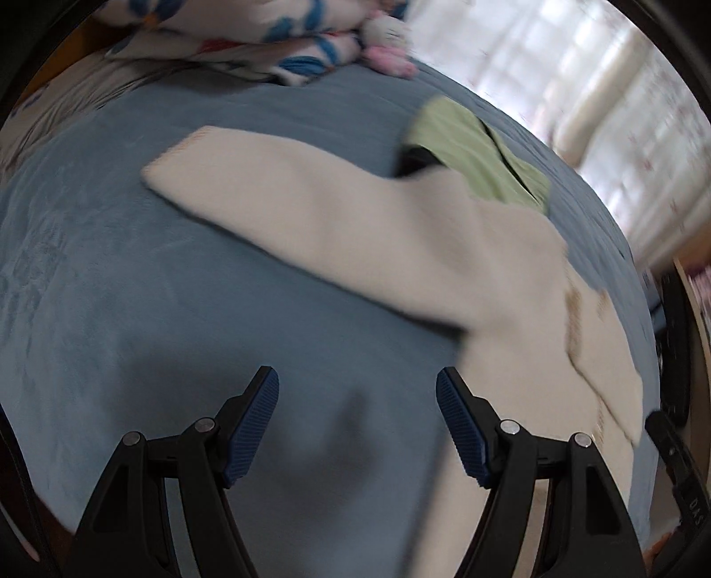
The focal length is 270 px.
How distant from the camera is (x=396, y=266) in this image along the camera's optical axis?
9.07 inches

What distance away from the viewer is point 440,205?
0.261m

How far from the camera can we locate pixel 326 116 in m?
0.351

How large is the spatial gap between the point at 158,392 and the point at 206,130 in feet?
0.946

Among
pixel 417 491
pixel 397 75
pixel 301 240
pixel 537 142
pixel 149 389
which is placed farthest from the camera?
pixel 537 142

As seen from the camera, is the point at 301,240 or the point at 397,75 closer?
the point at 301,240

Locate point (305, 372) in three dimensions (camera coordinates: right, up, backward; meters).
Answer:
(-0.032, -0.047, -0.175)

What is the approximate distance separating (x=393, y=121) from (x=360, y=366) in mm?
425

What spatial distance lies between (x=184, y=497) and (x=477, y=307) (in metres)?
0.239

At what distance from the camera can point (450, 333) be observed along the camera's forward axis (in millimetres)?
230

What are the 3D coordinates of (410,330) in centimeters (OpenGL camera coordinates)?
(4.6, -2.4, -21.9)

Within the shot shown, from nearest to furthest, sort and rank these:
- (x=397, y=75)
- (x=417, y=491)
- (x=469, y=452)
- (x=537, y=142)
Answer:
(x=469, y=452) < (x=417, y=491) < (x=397, y=75) < (x=537, y=142)

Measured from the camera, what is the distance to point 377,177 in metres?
0.295

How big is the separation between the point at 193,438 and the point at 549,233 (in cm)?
46.7

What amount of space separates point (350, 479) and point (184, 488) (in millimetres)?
130

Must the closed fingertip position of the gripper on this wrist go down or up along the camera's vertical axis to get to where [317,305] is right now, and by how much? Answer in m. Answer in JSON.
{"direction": "up", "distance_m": 0.032}

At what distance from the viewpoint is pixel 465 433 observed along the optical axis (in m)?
0.078

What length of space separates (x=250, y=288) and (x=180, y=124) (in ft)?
0.959

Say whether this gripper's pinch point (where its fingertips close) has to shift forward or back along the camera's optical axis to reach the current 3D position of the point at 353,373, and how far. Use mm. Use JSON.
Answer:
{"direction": "forward", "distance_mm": 56}

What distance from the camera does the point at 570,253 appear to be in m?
0.429

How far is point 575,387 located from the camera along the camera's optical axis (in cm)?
25.4

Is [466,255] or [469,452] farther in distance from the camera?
[466,255]

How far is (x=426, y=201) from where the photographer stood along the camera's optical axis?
0.268m

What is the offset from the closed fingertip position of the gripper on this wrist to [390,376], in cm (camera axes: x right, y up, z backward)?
(2.7, -2.1, -6.4)

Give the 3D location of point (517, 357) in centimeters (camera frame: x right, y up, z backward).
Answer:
(16.6, -5.7, -23.8)

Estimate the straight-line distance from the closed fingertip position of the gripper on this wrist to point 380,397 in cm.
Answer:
6.6

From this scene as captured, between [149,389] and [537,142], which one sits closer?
[149,389]
